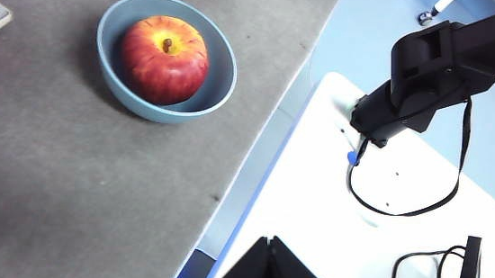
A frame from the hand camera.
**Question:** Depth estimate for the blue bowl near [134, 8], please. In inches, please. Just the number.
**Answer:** 14.3

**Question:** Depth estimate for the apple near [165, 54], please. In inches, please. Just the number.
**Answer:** 13.4

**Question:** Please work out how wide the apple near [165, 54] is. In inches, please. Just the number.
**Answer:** 2.8

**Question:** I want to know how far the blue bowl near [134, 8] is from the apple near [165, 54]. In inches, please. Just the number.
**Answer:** 2.4

